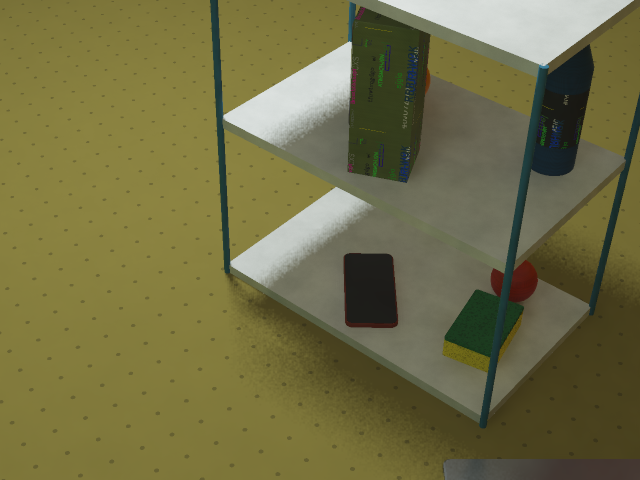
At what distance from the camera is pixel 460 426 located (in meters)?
1.353

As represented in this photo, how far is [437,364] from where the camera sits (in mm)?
1415

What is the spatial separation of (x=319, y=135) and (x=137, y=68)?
2.415 ft

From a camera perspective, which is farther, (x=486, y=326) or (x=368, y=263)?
(x=368, y=263)

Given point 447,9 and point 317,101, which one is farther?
point 317,101

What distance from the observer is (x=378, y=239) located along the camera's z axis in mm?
1610

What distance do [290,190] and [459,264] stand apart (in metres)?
0.314

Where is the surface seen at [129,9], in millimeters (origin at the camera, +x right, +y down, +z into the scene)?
(-383, -463, 2178)

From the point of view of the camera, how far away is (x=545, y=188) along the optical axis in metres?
1.296

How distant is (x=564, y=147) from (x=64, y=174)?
0.838m

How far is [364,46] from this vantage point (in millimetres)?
1200

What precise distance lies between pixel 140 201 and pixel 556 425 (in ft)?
2.392

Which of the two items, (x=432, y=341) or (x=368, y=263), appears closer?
(x=432, y=341)

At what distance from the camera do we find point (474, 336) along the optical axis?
4.614 feet

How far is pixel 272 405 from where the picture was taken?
137.5 centimetres

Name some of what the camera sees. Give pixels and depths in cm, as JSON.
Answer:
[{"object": "box", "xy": [386, 96], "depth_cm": 123.2}]

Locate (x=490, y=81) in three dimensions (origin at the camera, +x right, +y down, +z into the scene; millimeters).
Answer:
(313, -291, 1988)

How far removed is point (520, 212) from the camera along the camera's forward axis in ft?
3.717
